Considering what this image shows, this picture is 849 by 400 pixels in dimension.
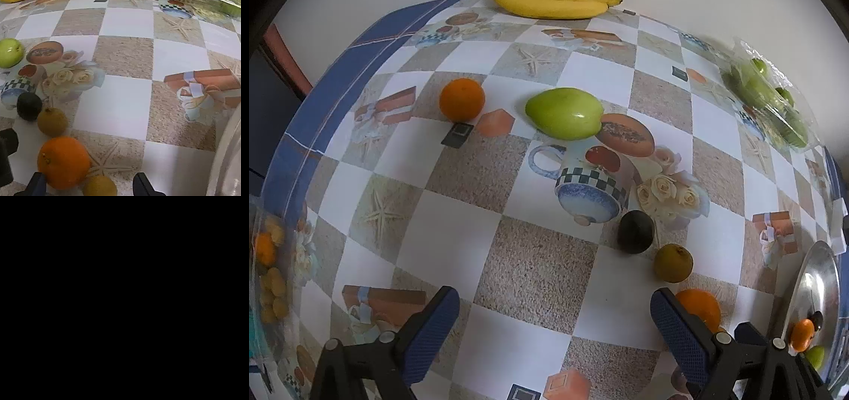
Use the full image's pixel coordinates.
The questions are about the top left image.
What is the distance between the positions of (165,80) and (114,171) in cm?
10.1

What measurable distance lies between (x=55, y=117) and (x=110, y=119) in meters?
0.05

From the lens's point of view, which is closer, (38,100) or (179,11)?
(38,100)

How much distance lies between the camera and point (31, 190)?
7.8 cm

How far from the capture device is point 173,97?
0.552 ft

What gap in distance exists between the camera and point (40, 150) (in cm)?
11.9

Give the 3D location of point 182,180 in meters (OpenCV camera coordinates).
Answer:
(0.055, 0.065, 0.131)

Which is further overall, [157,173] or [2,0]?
[2,0]

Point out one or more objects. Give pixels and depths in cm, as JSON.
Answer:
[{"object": "large orange", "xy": [64, 162], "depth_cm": 11.3}, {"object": "green apple", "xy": [5, 53], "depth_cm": 18.0}, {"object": "small brown fruit", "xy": [100, 191], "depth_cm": 11.0}, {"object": "dark round fruit", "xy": [29, 106], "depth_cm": 15.0}]

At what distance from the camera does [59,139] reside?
0.12 metres

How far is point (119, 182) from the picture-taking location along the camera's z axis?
0.13 metres

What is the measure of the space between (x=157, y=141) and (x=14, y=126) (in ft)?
0.47

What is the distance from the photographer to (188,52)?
0.20 metres

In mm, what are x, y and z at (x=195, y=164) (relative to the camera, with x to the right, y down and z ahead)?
(68, 53, 137)

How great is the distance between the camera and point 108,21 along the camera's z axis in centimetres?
22.9

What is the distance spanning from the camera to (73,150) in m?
0.12

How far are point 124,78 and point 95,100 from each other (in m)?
0.04

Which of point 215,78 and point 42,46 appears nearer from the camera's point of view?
point 215,78
